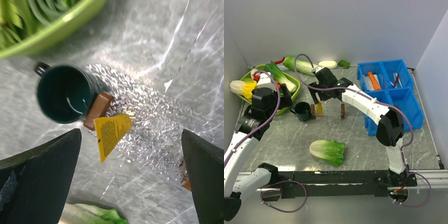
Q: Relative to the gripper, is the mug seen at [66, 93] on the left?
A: Yes
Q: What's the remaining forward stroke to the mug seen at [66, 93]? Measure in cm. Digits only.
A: 16.3
